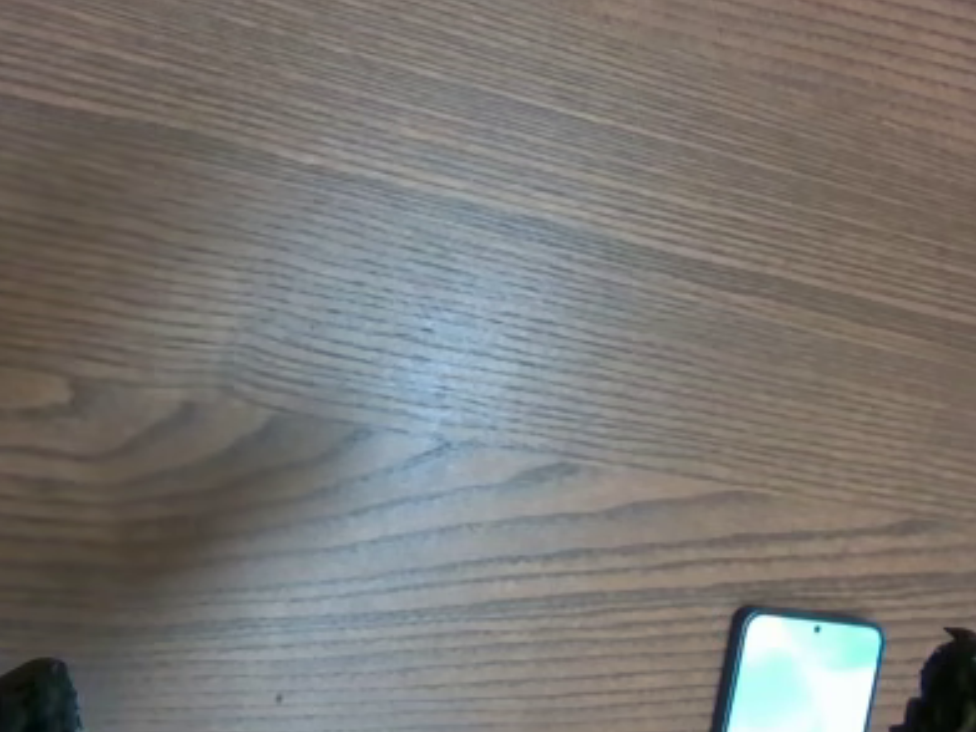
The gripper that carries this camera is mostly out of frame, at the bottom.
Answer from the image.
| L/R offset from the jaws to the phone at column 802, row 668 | 14 cm right |
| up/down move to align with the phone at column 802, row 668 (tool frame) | 18 cm down |
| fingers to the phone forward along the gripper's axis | 20 cm |
